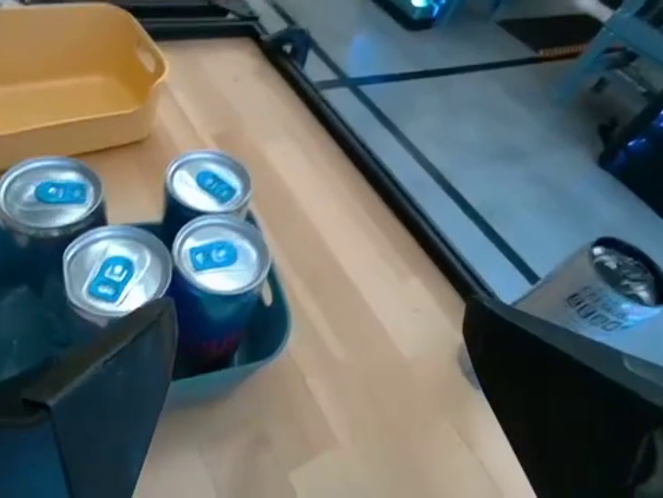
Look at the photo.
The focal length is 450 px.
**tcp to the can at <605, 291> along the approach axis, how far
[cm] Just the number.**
15.4

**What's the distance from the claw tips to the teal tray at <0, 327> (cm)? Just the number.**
29.9

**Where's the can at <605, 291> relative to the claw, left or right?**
right

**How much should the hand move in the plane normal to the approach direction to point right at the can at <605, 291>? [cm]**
right 18.8, then down 6.6

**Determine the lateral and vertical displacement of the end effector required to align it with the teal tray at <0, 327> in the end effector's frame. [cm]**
left 21.4, then down 10.7

